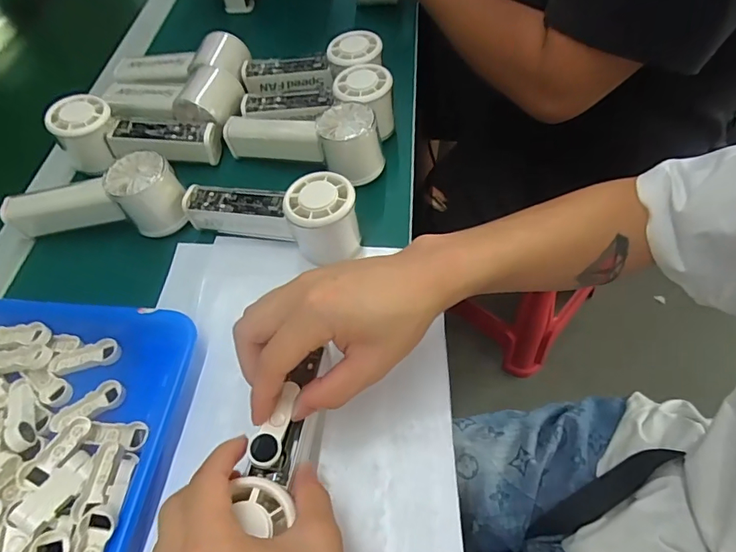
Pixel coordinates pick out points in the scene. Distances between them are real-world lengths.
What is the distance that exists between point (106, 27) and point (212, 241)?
1267 millimetres

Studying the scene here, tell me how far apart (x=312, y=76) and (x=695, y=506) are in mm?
514

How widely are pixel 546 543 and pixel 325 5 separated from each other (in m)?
0.690

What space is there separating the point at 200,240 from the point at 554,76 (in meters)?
0.374

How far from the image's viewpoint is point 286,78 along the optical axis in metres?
0.507

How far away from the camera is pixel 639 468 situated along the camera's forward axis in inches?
15.35

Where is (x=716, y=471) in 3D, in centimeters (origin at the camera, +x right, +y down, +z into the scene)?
(24.9, 14.0, 33.1)

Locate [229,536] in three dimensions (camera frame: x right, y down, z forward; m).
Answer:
(-0.062, 0.116, 0.206)

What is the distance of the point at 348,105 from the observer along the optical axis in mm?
431

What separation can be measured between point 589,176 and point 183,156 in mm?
532

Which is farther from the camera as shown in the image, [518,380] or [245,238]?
[518,380]

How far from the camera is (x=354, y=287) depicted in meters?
0.257

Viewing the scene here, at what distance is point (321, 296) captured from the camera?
248mm

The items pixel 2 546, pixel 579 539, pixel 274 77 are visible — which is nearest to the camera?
pixel 2 546

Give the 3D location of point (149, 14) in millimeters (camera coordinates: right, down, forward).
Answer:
(-371, -444, 789)

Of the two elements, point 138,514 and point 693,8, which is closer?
point 138,514

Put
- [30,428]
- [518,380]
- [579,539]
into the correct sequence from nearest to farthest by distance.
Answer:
[30,428] < [579,539] < [518,380]

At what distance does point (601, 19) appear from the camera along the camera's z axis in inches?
16.82

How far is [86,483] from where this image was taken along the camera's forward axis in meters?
0.294

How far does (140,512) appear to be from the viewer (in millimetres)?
287

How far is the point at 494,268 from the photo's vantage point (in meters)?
0.292

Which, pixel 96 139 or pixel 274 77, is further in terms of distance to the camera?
pixel 274 77

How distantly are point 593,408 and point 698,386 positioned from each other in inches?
28.43
